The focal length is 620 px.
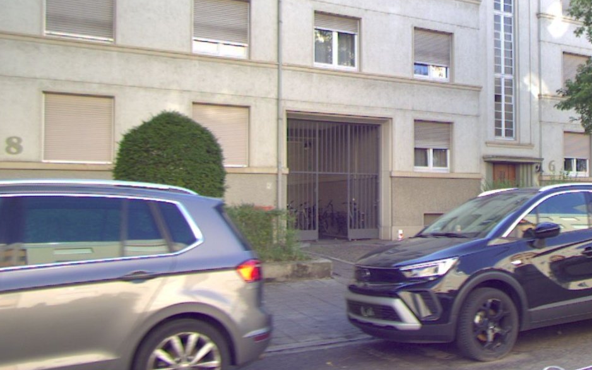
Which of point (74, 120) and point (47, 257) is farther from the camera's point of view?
point (74, 120)

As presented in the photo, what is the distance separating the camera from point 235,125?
18423 millimetres

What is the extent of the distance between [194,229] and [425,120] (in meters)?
17.0

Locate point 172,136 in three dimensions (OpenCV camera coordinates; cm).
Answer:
(-215, -85, 1169)

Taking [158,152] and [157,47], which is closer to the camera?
[158,152]

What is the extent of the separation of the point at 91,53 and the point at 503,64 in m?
14.7

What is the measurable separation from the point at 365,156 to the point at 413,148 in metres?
1.65

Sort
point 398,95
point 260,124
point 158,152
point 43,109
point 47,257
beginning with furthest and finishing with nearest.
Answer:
point 398,95 > point 260,124 > point 43,109 > point 158,152 > point 47,257

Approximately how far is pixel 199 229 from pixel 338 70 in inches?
602

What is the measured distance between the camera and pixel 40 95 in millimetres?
16669

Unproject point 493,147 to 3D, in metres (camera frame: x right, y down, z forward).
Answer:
(7.10, -1.31, 21.66)

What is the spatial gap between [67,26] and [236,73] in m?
4.31

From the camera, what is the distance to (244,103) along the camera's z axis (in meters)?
18.5

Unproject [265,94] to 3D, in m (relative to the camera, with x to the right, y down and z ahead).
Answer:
(-0.84, -2.56, 18.56)

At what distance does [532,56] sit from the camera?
22430mm

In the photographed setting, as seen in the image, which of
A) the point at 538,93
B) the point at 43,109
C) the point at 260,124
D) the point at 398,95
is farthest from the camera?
the point at 538,93

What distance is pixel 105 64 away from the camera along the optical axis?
55.9ft

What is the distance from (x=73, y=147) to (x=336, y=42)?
27.5ft

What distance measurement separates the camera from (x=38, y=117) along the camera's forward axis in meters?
16.6

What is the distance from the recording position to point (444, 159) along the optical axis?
2107 centimetres

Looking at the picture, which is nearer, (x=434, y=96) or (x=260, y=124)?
(x=260, y=124)

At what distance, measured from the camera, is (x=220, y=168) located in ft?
40.2

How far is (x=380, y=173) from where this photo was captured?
800 inches
